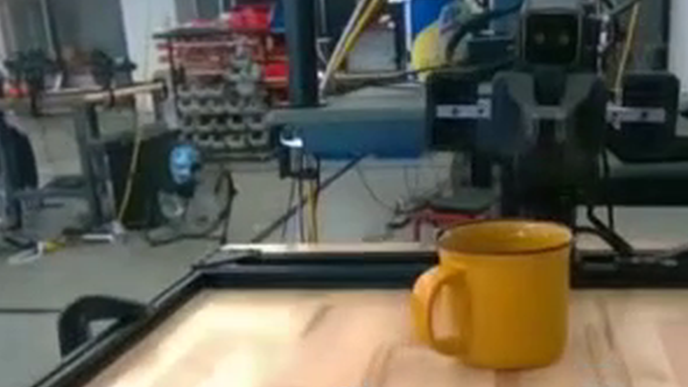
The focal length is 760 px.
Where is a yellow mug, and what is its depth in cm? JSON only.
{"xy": [500, 294], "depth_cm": 56.8}
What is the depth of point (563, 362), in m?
0.597
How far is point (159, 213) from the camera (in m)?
4.052
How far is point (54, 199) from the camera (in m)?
4.074
